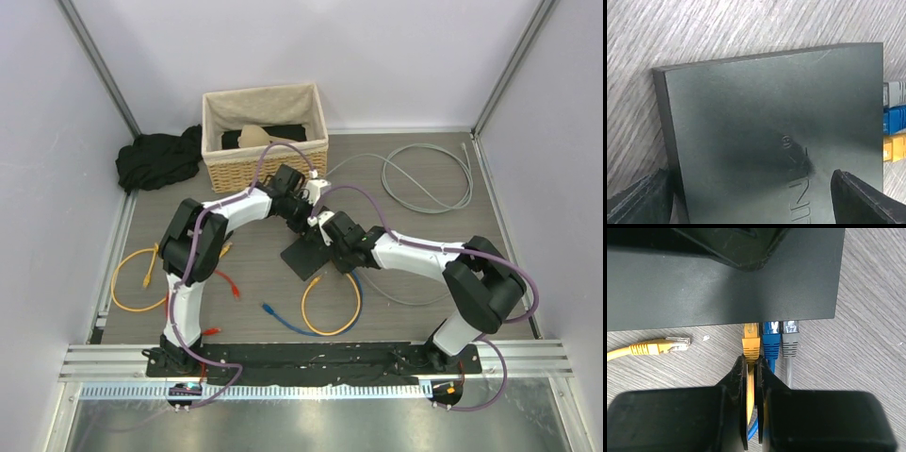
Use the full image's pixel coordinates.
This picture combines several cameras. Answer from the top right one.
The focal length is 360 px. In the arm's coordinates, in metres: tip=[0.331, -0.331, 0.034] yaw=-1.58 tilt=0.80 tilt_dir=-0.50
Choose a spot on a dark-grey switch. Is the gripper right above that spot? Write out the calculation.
Dark-grey switch: at (768, 176)
Going straight down, the gripper lands at: (752, 176)
Gap right in the picture ~ 0.005 m
Gap up in the picture ~ 0.001 m
Picture right, in the arm's axes = (cos(yaw), sin(yaw)) = (cos(-1.58), sin(-1.58)) = (-0.009, -1.000)
Picture up, in the arm's axes = (-sin(yaw), cos(yaw)) = (1.000, -0.009)
Move = gap right * picture right + gap up * picture up = 0.005 * (-0.009, -1.000) + 0.001 * (1.000, -0.009) = (0.001, -0.005) m
New position = tip + move = (0.331, -0.331) + (0.001, -0.005) = (0.332, -0.336) m
Length of the move = sqrt(0.001**2 + (-0.005)**2) = 0.005 m
Lined up (within 0.02 m)? 0.005 < 0.02, so yes
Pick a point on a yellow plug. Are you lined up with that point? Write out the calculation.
Yellow plug: at (900, 148)
Going straight down, the gripper lands at: (752, 176)
Gap right in the picture ~ 0.087 m
Gap up in the picture ~ 0.003 m
Picture right, in the arm's axes = (cos(yaw), sin(yaw)) = (cos(-1.58), sin(-1.58)) = (-0.009, -1.000)
Picture up, in the arm's axes = (-sin(yaw), cos(yaw)) = (1.000, -0.009)
Move = gap right * picture right + gap up * picture up = 0.087 * (-0.009, -1.000) + 0.003 * (1.000, -0.009) = (0.002, -0.087) m
New position = tip + move = (0.331, -0.331) + (0.002, -0.087) = (0.333, -0.418) m
Length of the move = sqrt(0.002**2 + (-0.087)**2) = 0.087 m
Lined up (within 0.02 m)? 0.087 >= 0.02, so no
